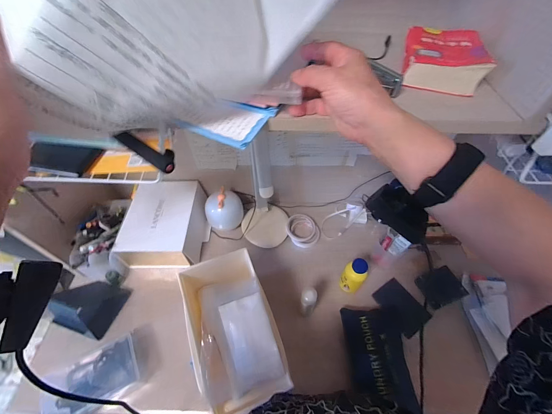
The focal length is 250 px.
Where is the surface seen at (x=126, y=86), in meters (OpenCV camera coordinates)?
(-0.125, -0.101, 0.212)

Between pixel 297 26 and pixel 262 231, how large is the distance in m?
0.591

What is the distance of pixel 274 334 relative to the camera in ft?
1.637

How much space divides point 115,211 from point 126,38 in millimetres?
666

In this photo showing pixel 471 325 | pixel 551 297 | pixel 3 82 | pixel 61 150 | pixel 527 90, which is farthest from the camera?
pixel 471 325

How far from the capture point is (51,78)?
18.6 centimetres

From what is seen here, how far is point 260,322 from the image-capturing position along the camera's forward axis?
456mm

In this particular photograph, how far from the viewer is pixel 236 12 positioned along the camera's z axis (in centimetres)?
21.6

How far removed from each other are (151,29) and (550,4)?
1.416 feet

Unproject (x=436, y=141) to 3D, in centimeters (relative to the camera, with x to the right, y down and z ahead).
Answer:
(14.9, -6.1, 23.5)

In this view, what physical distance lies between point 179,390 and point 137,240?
0.382 metres

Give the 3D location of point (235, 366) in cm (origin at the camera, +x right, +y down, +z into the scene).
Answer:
(-7.0, 27.3, 43.3)

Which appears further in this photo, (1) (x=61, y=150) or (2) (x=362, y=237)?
(2) (x=362, y=237)

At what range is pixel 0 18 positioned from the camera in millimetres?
173

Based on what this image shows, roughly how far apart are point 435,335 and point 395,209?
641mm

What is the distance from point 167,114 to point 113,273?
60.3cm

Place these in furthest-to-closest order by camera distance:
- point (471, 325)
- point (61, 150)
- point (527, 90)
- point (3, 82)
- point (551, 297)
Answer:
point (471, 325) → point (61, 150) → point (527, 90) → point (551, 297) → point (3, 82)

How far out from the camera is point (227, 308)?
0.463m

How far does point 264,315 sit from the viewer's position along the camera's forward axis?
0.468 meters

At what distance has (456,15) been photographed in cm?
40.7

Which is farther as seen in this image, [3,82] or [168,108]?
[168,108]

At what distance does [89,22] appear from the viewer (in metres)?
0.178

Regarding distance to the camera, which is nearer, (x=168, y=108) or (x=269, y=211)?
(x=168, y=108)
